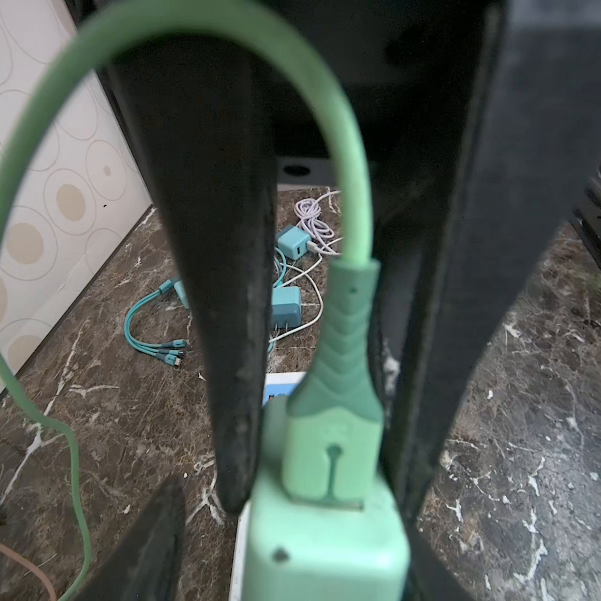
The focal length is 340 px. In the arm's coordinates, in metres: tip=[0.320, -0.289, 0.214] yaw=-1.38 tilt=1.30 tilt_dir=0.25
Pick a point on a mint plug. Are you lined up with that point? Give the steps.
Mint plug: pixel (326, 552)
Going straight down, the gripper lands at: (272, 490)
Gap right in the image ≈ 0.017 m
Gap up in the image ≈ -0.023 m
Image right, in the arm's axes = (cos(yaw), sin(yaw)) = (cos(-1.38), sin(-1.38)) = (0.190, -0.982)
Image up, in the arm's axes = (-sin(yaw), cos(yaw)) = (0.982, 0.190)
Move = gap right × image right + gap up × image up = 0.017 × (0.190, -0.982) + (-0.023) × (0.982, 0.190) = (-0.019, -0.021) m
Goal = tip + move = (0.320, -0.289) + (-0.019, -0.021) = (0.301, -0.310) m
Length of the move = √((-0.019)² + (-0.021)²) = 0.028 m
Lined up (within 0.02 m)? 0.028 ≥ 0.02, so no
